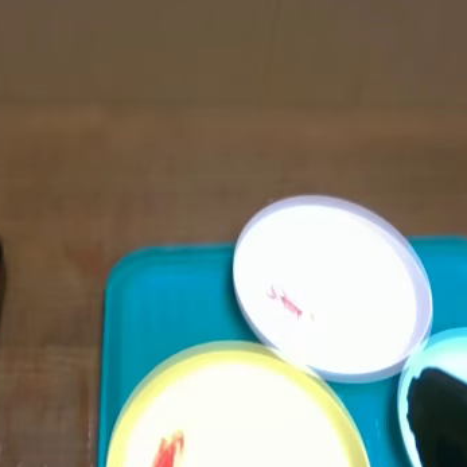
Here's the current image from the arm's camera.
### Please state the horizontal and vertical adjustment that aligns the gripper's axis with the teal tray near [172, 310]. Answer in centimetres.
Left: 2.4 centimetres / down: 17.1 centimetres.

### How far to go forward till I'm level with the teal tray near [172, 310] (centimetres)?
26.0 centimetres.

